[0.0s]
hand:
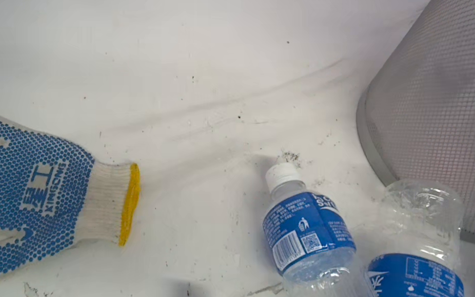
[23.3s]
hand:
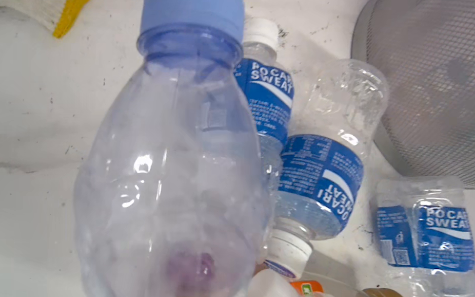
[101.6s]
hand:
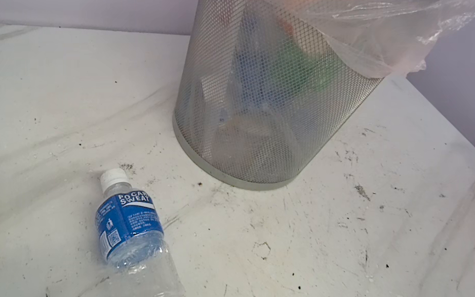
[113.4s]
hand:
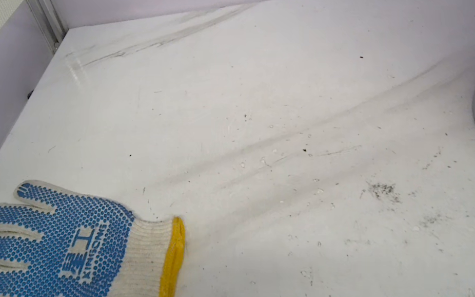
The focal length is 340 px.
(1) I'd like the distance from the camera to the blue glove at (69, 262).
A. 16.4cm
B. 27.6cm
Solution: B
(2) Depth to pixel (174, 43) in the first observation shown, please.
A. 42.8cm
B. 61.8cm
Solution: A
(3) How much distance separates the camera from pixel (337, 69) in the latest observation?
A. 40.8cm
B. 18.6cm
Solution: A
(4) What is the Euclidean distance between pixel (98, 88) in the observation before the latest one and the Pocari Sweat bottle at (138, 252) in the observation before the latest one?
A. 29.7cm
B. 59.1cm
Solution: A
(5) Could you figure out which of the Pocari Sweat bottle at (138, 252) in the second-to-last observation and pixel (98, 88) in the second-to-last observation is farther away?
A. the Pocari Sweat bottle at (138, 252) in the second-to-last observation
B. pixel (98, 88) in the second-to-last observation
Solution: B
